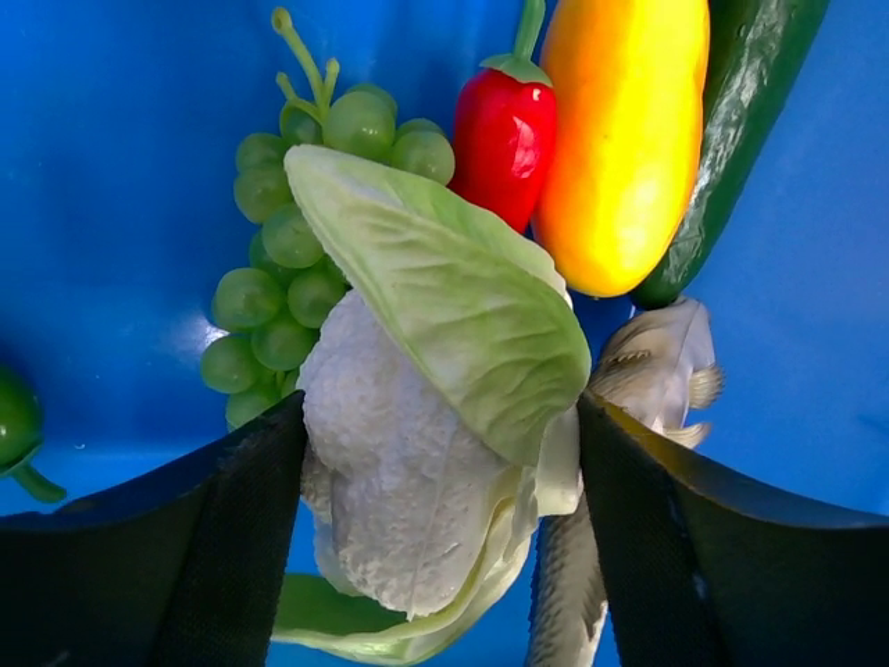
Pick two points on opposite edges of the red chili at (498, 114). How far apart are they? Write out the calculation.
True span ≈ 3.0 cm
Endpoints: (456, 112), (556, 118)
Span in pixels = √((556 - 456)² + (118 - 112)²) = 100 px
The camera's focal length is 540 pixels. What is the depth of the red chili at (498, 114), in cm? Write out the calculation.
Depth = focal length · true span / span in pixels = 540 · 3.0 / 100 = 16.2 cm
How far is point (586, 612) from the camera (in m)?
0.138
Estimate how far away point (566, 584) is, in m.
0.145
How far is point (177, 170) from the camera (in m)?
0.171
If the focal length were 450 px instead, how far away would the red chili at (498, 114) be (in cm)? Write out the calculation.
Depth = focal length · true span / span in pixels = 450 · 3.0 / 100 = 13.5 cm
